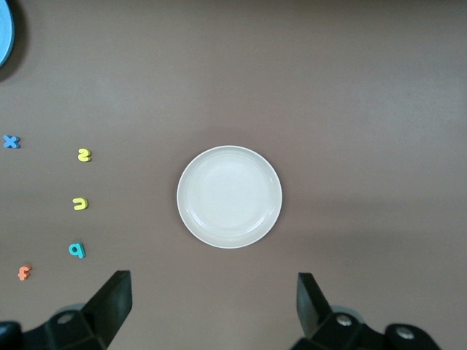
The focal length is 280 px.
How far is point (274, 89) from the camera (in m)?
0.528
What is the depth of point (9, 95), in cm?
53.7
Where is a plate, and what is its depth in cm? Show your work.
Position in the image: (229, 191)
Opposite edges: (192, 160), (266, 233)
Apparent size = sqrt((266 - 192)**2 + (233 - 160)**2) = 104 px
Real size ~ 19.8 cm
Distance = focal length * real size / apparent size = 280 * 19.8 / 104 = 53.3 cm
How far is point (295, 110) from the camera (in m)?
0.533
